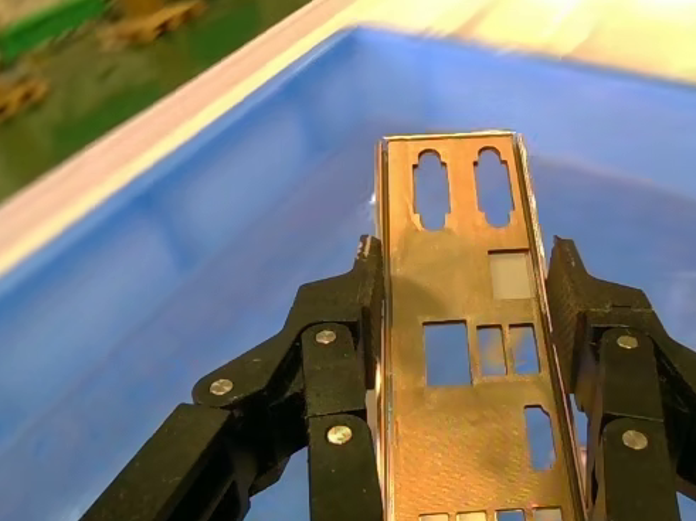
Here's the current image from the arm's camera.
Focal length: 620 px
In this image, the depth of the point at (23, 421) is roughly 38.0 cm.
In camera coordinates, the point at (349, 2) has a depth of 66.3 cm.
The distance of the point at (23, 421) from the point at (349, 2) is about 50.1 cm.
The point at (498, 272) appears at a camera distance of 16.5 cm.
